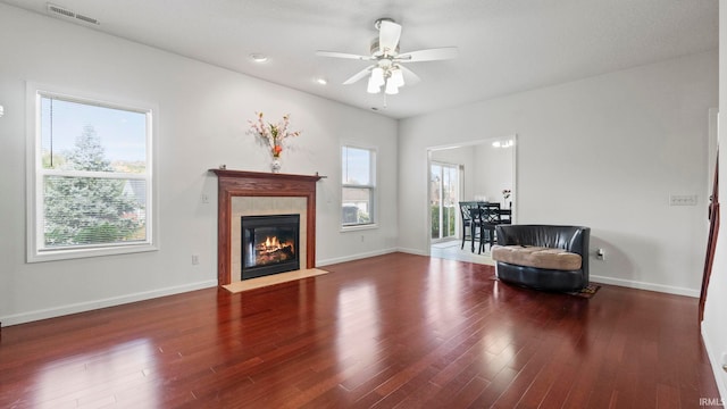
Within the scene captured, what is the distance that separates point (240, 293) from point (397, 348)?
2263 mm

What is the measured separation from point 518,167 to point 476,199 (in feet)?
13.9

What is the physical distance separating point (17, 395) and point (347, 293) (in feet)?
8.95

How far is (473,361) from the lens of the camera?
2289mm

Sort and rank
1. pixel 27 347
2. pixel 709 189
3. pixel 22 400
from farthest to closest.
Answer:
pixel 709 189, pixel 27 347, pixel 22 400

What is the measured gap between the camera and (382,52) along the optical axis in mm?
3113

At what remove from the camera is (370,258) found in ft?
20.6

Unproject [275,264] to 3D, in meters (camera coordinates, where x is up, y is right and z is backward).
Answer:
(-0.90, -1.33, -4.89)

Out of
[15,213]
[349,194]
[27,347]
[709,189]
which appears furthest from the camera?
[349,194]

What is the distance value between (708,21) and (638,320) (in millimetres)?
2930

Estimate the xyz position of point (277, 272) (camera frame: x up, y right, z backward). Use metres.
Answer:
(-1.02, -1.29, -4.89)

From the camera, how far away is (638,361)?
7.55 ft

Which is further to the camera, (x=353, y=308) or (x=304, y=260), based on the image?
(x=304, y=260)

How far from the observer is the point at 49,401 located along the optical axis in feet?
6.05

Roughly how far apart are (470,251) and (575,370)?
4.93 meters

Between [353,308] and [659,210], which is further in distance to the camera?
[659,210]

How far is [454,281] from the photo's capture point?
14.9 feet

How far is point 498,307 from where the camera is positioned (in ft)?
11.3

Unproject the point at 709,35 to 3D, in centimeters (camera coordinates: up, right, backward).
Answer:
(176, 360, -338)

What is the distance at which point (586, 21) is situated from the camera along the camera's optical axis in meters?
3.11

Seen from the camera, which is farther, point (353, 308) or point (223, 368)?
point (353, 308)

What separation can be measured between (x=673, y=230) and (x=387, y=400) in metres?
4.30

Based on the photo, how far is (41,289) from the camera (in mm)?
3084
